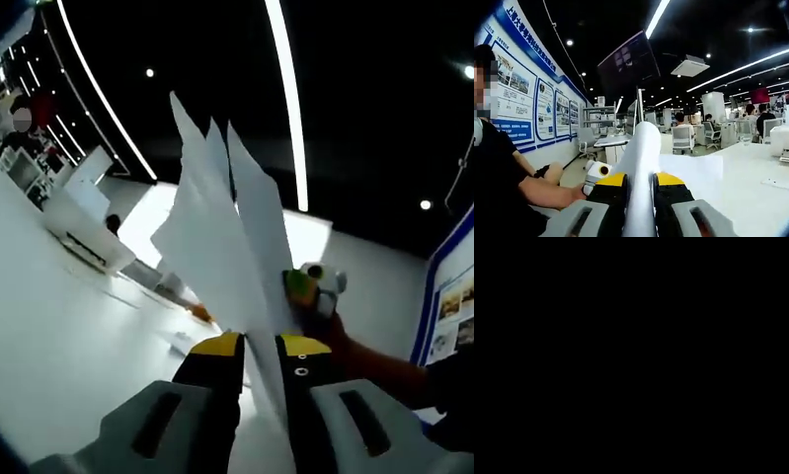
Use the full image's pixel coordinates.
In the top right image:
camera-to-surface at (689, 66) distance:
2.68 metres
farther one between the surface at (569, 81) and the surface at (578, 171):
The surface at (569, 81)
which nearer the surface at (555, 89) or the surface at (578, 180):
The surface at (578, 180)
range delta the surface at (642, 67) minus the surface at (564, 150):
-1.88 metres
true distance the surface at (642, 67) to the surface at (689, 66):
2.72 metres
